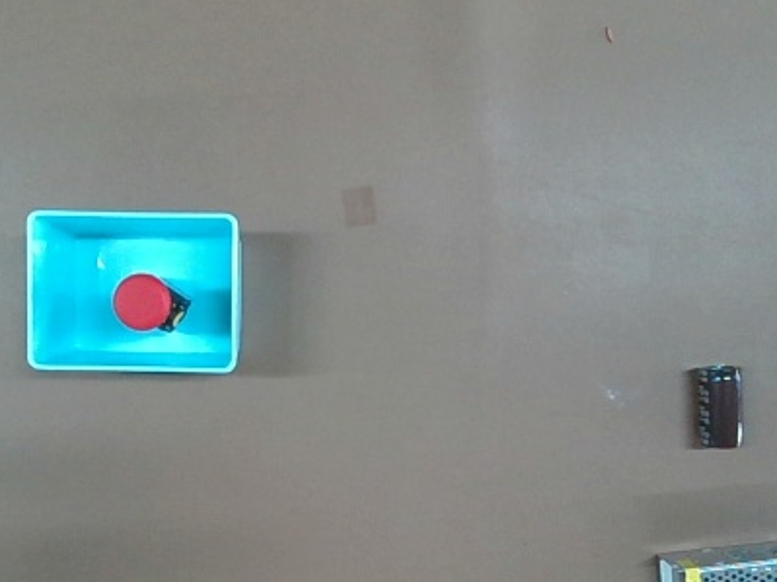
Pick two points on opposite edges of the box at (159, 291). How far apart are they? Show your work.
Actual size ≈ 15.2 cm
Edge pixels: (28, 291), (240, 291)
Size in pixels = 240 − 28 = 212 px
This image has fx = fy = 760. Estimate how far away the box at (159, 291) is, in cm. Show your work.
Depth = focal length × actual size / size in pixels = 760 × 15.2 / 212 = 54.5 cm
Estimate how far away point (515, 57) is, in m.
0.572
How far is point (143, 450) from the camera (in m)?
0.592
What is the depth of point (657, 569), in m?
0.598
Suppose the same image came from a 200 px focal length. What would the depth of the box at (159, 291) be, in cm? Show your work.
Depth = focal length × actual size / size in pixels = 200 × 15.2 / 212 = 14.3 cm
